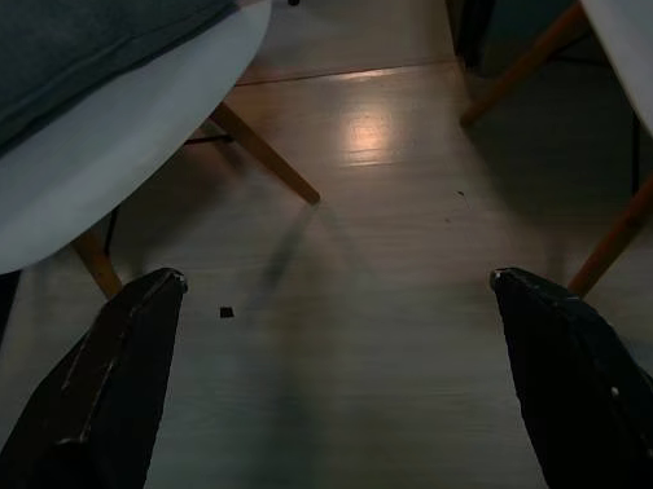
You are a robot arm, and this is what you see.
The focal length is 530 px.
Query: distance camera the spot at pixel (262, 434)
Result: About 80.7 centimetres
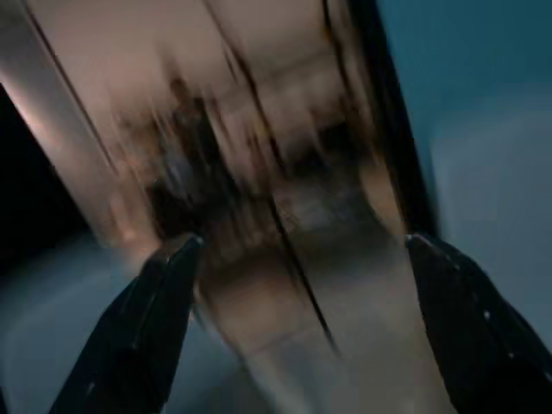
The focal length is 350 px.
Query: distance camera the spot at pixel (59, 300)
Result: About 74.4 centimetres
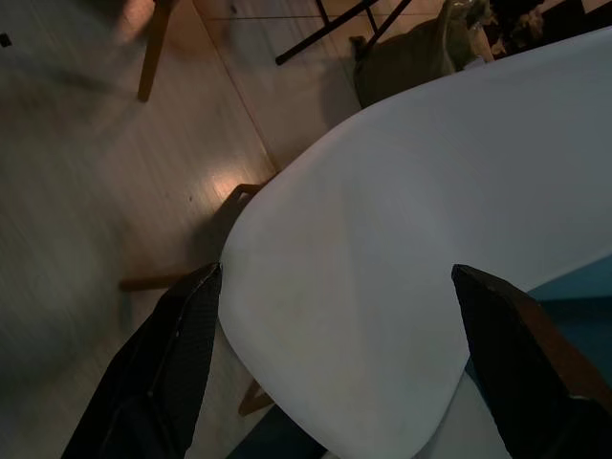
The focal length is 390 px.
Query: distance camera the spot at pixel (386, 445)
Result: About 51.5 centimetres
